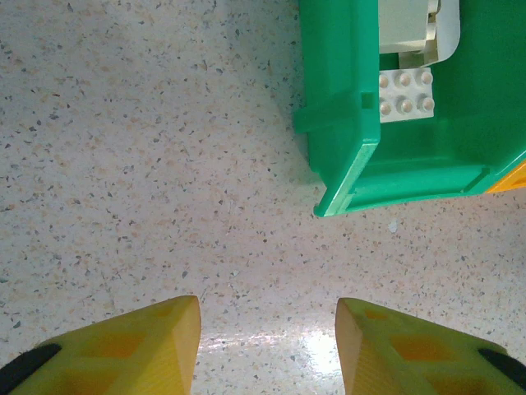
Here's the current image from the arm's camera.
(1) Find the offset of the white lego @ (406,90) from the fingertip point, expressed in the gripper frame. I need it in inches. Return JSON. Positive means right and up and forward.
Solution: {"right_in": 3.4, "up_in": 1.7, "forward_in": 5.6}
